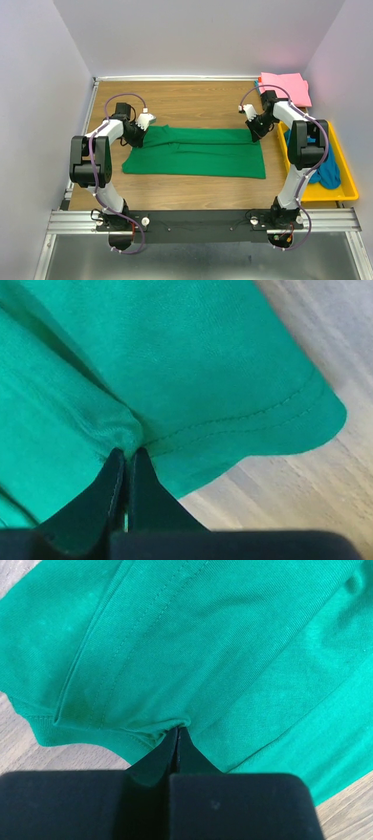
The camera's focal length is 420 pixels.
**camera to the hem at (248,424) distance pls
(Unit: cm)**
15.0cm

**Report the depth value at point (38,429). (Unit: cm)**
16.4cm

**How far from the camera would you say point (198,553) is? (Unit: cm)**
3.4cm

**depth of point (353,341)
(Unit: cm)**
13.2cm

